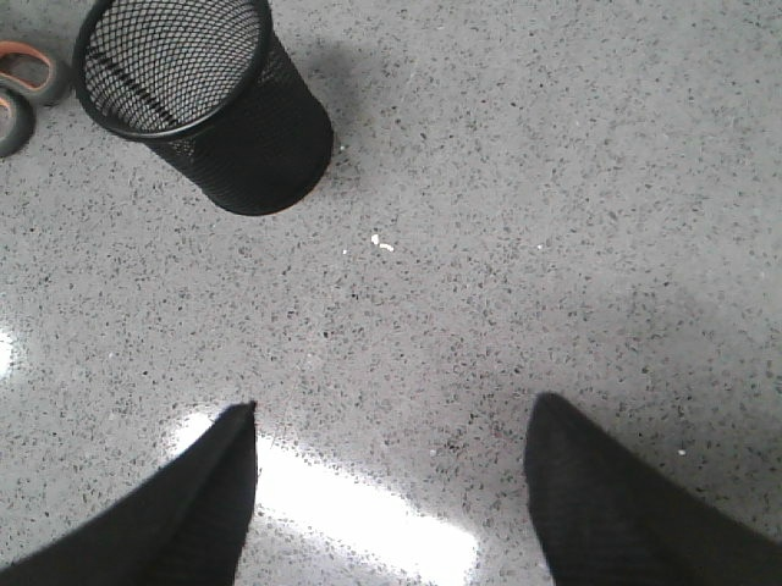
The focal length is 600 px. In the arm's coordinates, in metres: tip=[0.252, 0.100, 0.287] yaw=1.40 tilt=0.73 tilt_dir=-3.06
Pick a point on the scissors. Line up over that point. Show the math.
Scissors: at (20, 94)
Spot straight below the gripper: (481, 469)
Offset right in the picture ≈ -0.275 m
Offset up in the picture ≈ 0.241 m
Picture right, in the arm's axes = (cos(yaw), sin(yaw)) = (cos(1.40), sin(1.40)) = (0.170, 0.985)
Picture up, in the arm's axes = (-sin(yaw), cos(yaw)) = (-0.985, 0.170)
Move = offset right × picture right + offset up × picture up = -0.275 × (0.170, 0.985) + 0.241 × (-0.985, 0.170) = (-0.284, -0.230) m
Target = tip + move = (0.252, 0.100) + (-0.284, -0.230) = (-0.032, -0.130) m
Length of the move = √((-0.284)² + (-0.230)²) = 0.365 m
Lined up before the move (within 0.02 m)? 0.365 ≥ 0.02, so no
